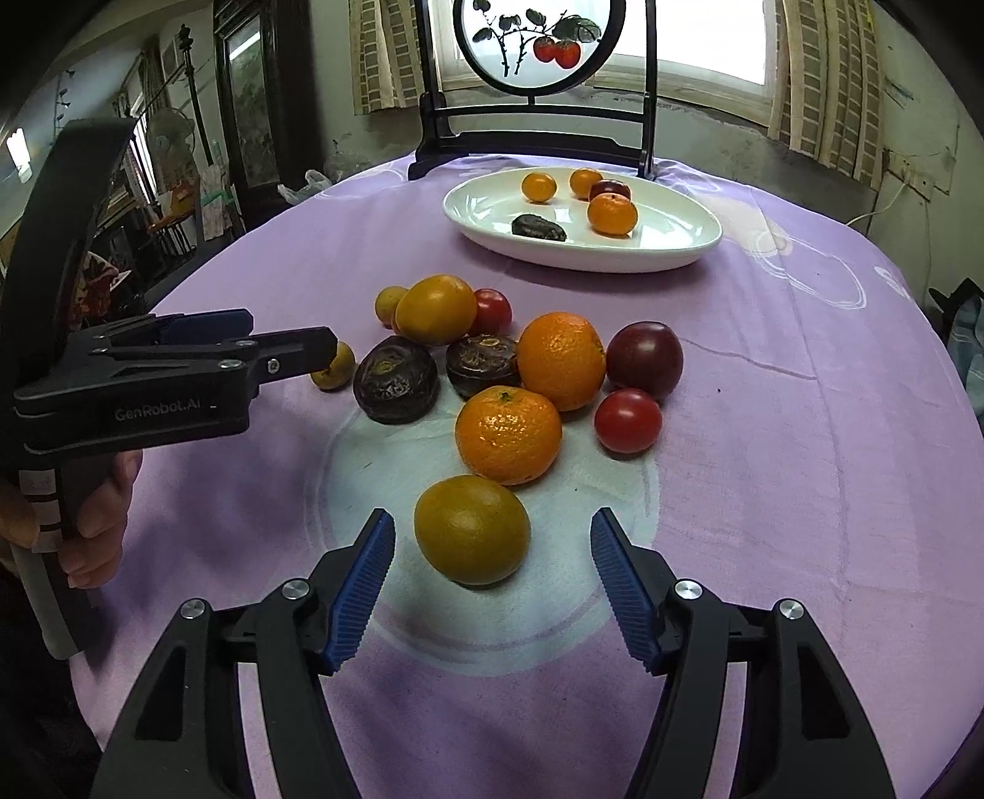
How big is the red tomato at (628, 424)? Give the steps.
True span: about 2.8 cm
Endpoints: (628, 388), (628, 453)
Span in pixels = 453 - 388 = 65 px
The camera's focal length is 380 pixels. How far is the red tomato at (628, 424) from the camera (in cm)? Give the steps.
Distance = focal length * true span / span in pixels = 380 * 2.8 / 65 = 16.4 cm
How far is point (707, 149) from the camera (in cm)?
73.5
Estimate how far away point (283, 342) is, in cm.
12.5
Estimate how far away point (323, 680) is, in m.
0.106
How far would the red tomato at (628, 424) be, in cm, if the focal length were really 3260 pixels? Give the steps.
Distance = focal length * true span / span in pixels = 3260 * 2.8 / 65 = 140.4 cm
